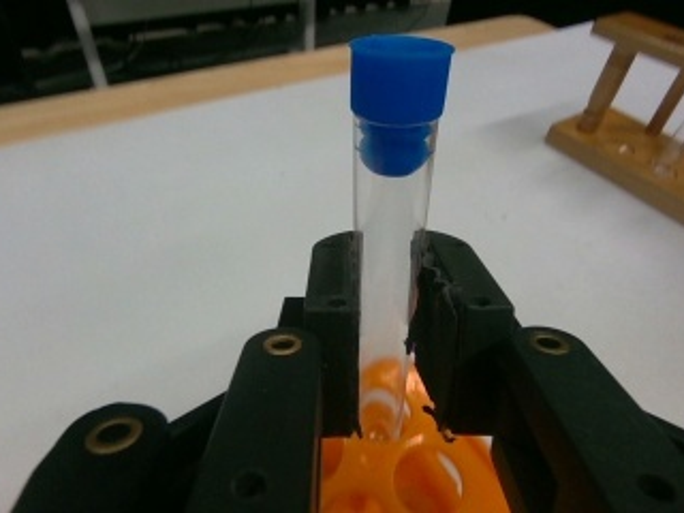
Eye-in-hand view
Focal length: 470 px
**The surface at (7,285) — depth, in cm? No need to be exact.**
22cm.

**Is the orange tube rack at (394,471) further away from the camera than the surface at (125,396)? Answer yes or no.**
No.

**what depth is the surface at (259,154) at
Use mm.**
305mm.

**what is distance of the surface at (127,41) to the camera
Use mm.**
1859mm.

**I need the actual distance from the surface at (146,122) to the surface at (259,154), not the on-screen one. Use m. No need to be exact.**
0.09m.

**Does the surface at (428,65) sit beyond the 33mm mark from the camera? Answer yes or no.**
Yes.

